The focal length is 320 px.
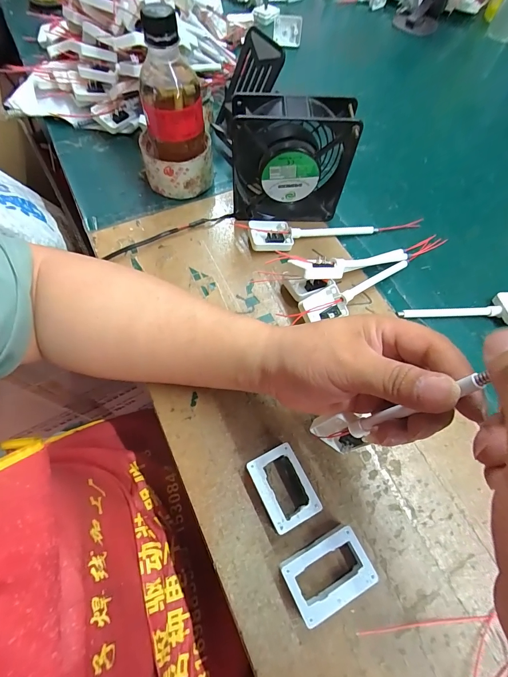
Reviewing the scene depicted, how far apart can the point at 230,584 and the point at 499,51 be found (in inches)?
37.03

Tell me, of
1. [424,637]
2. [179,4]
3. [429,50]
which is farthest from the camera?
[429,50]

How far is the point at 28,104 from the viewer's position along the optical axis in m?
0.454

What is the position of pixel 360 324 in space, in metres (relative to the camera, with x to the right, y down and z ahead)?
(0.069, -0.009, 0.210)

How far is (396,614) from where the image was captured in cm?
23.5

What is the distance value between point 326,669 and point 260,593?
0.202 feet

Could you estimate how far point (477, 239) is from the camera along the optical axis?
1.333ft

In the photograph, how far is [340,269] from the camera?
0.323 meters

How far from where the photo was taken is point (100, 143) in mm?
438

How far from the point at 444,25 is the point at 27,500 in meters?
0.973

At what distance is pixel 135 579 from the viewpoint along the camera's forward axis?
285 mm

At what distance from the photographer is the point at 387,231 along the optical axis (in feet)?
1.295

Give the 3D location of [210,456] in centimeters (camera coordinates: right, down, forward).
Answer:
(-3.7, 10.1, 27.8)

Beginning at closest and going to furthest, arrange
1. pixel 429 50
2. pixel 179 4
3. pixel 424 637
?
pixel 424 637 → pixel 179 4 → pixel 429 50

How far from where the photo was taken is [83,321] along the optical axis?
249 millimetres

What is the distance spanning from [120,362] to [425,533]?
27.9cm

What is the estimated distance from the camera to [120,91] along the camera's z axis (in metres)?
0.412

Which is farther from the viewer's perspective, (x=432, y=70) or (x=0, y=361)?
(x=432, y=70)

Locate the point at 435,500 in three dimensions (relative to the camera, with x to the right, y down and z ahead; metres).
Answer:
(0.151, 0.134, 0.269)

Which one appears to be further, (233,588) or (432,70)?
(432,70)

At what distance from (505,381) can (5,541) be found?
0.257 meters

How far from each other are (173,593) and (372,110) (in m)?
0.665
